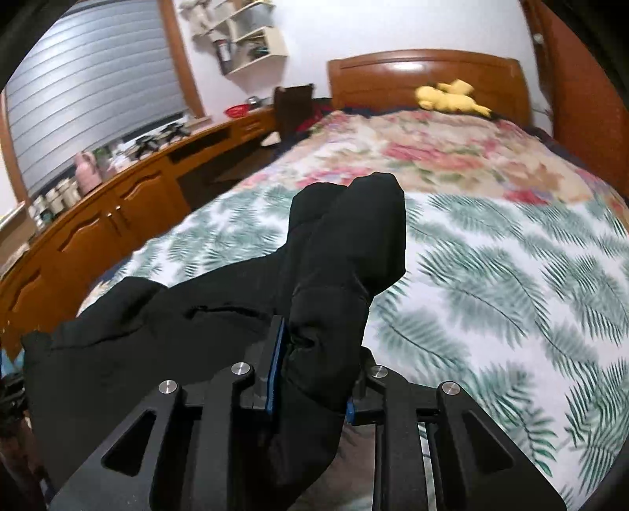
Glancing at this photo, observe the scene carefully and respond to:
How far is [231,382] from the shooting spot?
0.224 ft

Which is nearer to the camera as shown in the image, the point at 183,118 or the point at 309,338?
the point at 309,338

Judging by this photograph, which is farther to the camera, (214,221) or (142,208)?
(142,208)

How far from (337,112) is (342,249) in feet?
5.169

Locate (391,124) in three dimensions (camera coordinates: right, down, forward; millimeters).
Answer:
(458, -744, 1115)

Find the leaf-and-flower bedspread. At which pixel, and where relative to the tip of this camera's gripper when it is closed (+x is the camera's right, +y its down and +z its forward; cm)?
[491,275], offset (25.3, -1.7, 13.5)

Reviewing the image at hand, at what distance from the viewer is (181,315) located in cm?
15.9

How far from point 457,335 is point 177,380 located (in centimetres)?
26.6

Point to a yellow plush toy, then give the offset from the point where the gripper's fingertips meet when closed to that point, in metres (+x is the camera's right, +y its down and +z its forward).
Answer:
(448, 98), offset (0.851, -1.017, 0.897)

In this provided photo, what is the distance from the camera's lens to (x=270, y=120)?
1.661 metres

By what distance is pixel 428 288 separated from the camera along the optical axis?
28.5 centimetres

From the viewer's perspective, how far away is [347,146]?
3.153 feet

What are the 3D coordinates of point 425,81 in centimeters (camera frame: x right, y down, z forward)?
(78.5, -119.5, 114.1)

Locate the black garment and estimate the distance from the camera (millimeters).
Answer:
(157, 346), 141 millimeters

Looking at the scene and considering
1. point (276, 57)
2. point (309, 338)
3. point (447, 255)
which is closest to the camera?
point (309, 338)

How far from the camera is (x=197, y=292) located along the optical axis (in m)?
0.178

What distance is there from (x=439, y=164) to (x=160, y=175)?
48.52 inches

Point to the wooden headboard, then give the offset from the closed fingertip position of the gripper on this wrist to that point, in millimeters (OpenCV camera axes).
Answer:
(425, 70), offset (789, -1314, 973)

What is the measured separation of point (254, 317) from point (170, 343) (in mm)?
65

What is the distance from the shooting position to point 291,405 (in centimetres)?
8.2

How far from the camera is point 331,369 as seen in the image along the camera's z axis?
0.082m
